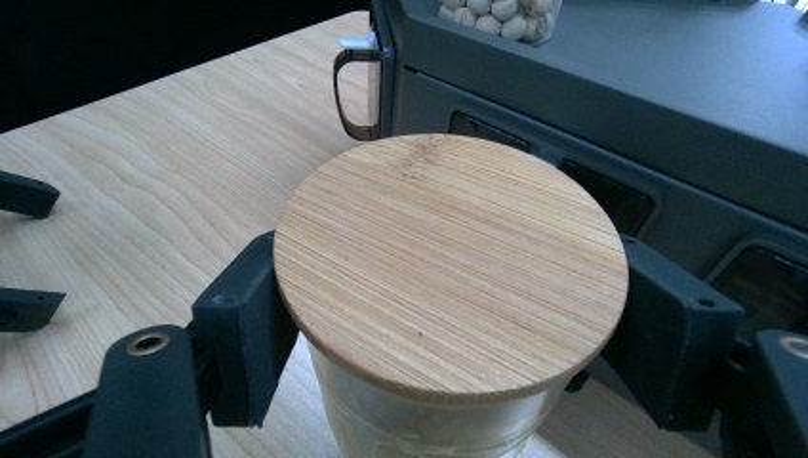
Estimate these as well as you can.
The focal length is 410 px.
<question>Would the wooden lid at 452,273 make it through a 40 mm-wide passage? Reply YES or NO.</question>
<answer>NO</answer>
